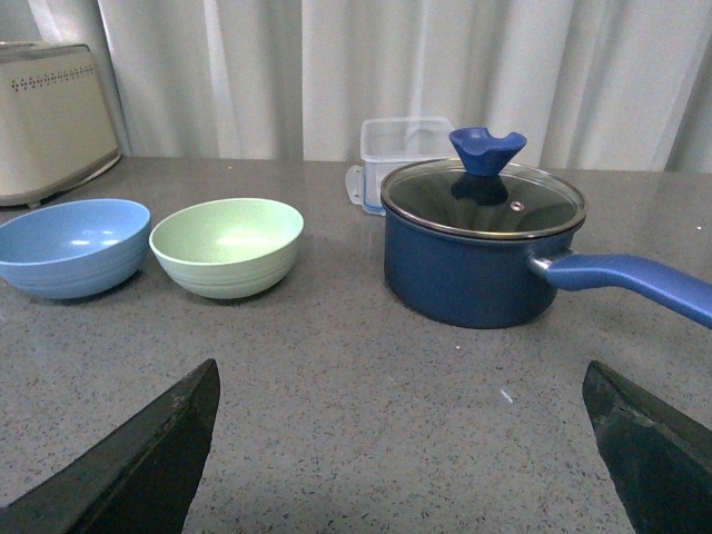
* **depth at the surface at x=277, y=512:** 0.230 meters.
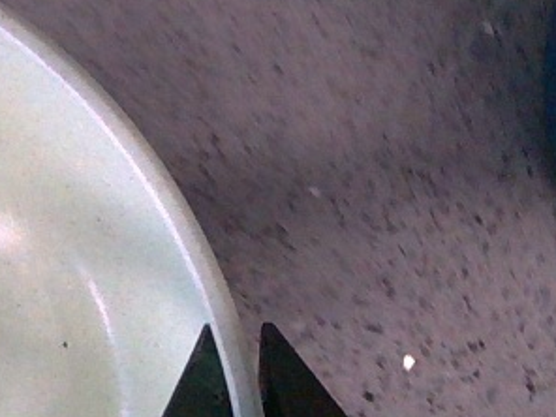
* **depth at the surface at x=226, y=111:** 0.202 meters.
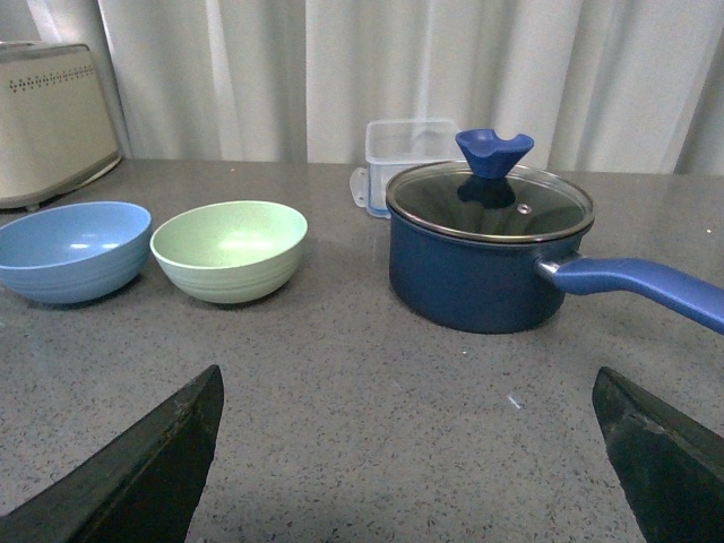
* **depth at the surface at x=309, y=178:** 0.687 meters.
